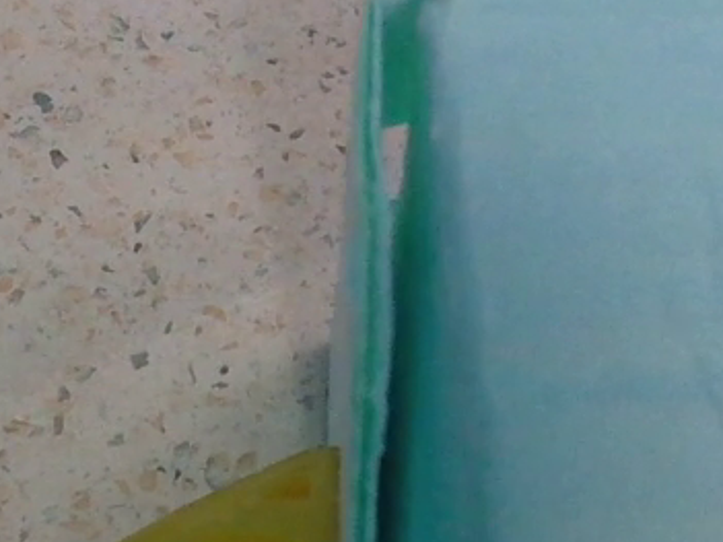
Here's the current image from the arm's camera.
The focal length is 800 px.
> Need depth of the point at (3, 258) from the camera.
138 mm
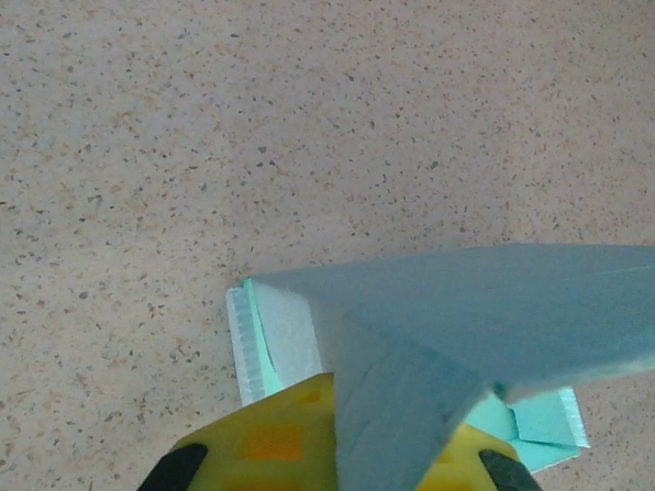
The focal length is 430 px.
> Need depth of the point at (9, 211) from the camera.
181 mm
